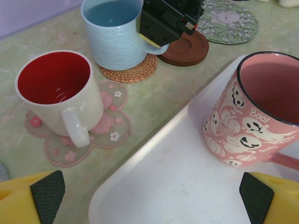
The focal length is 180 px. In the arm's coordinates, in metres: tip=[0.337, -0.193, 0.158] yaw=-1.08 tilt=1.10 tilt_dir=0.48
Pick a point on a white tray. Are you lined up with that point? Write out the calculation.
White tray: pixel (163, 187)
Where the gripper would land if it went straight down: (149, 204)
Gap right in the image ≈ 0.017 m
Gap up in the image ≈ 0.019 m
Image right, in the arm's axes = (cos(yaw), sin(yaw)) = (cos(-1.08), sin(-1.08)) = (0.471, -0.882)
Image up, in the arm's axes = (-sin(yaw), cos(yaw)) = (0.882, 0.471)
Move = gap right · image right + gap up · image up = 0.017 · (0.471, -0.882) + 0.019 · (0.882, 0.471) = (0.025, -0.006) m
Target = tip + move = (0.337, -0.193) + (0.025, -0.006) = (0.362, -0.199) m
Length of the move = √(0.025² + (-0.006)²) = 0.026 m
Lined up (within 0.02 m)? 0.026 ≥ 0.02, so no
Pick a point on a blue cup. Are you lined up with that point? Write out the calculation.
Blue cup: pixel (114, 35)
Where the gripper would land if it went straight down: (149, 204)
Gap right in the image ≈ -0.052 m
Gap up in the image ≈ 0.199 m
Image right, in the arm's axes = (cos(yaw), sin(yaw)) = (cos(-1.08), sin(-1.08)) = (0.471, -0.882)
Image up, in the arm's axes = (-sin(yaw), cos(yaw)) = (0.882, 0.471)
Move = gap right · image right + gap up · image up = -0.052 · (0.471, -0.882) + 0.199 · (0.882, 0.471) = (0.151, 0.140) m
Target = tip + move = (0.337, -0.193) + (0.151, 0.140) = (0.488, -0.053) m
Length of the move = √(0.151² + 0.140²) = 0.206 m
Lined up (within 0.02 m)? 0.206 ≥ 0.02, so no
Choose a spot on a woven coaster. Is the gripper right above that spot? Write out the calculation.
Woven coaster: pixel (136, 72)
Where the gripper would land if it went straight down: (149, 204)
Gap right in the image ≈ -0.027 m
Gap up in the image ≈ 0.206 m
Image right, in the arm's axes = (cos(yaw), sin(yaw)) = (cos(-1.08), sin(-1.08)) = (0.471, -0.882)
Image up, in the arm's axes = (-sin(yaw), cos(yaw)) = (0.882, 0.471)
Move = gap right · image right + gap up · image up = -0.027 · (0.471, -0.882) + 0.206 · (0.882, 0.471) = (0.169, 0.121) m
Target = tip + move = (0.337, -0.193) + (0.169, 0.121) = (0.506, -0.072) m
Length of the move = √(0.169² + 0.121²) = 0.208 m
Lined up (within 0.02 m)? 0.208 ≥ 0.02, so no
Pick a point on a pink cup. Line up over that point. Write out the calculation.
Pink cup: pixel (252, 117)
Where the gripper would land if it went straight down: (149, 204)
Gap right in the image ≈ 0.087 m
Gap up in the image ≈ 0.057 m
Image right, in the arm's axes = (cos(yaw), sin(yaw)) = (cos(-1.08), sin(-1.08)) = (0.471, -0.882)
Image up, in the arm's axes = (-sin(yaw), cos(yaw)) = (0.882, 0.471)
Move = gap right · image right + gap up · image up = 0.087 · (0.471, -0.882) + 0.057 · (0.882, 0.471) = (0.091, -0.050) m
Target = tip + move = (0.337, -0.193) + (0.091, -0.050) = (0.428, -0.243) m
Length of the move = √(0.091² + (-0.050)²) = 0.104 m
Lined up before the move (within 0.02 m)? 0.104 ≥ 0.02, so no
